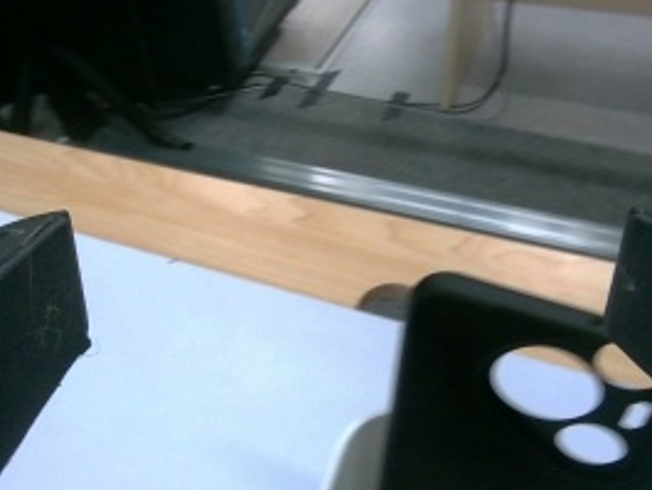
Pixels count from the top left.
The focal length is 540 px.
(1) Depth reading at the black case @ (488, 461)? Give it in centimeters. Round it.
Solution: 18 centimetres from the camera.
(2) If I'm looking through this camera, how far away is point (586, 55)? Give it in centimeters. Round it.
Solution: 172 centimetres or so.
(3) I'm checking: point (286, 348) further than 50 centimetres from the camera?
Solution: No
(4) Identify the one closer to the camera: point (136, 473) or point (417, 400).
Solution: That's point (417, 400).
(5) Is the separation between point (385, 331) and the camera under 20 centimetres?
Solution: No
